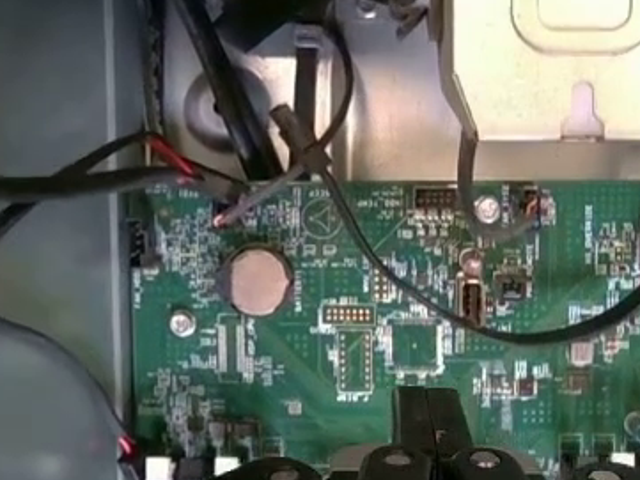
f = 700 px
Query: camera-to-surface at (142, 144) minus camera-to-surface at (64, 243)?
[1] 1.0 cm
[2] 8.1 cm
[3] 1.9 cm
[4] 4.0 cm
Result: [4]
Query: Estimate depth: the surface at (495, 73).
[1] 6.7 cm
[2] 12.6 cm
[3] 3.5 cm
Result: [2]
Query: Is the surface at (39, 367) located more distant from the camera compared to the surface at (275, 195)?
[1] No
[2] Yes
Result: [1]
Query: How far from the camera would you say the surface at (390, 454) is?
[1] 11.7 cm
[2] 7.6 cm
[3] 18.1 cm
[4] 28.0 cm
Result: [1]
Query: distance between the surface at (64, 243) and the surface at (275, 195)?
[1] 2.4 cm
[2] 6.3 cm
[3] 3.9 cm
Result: [2]
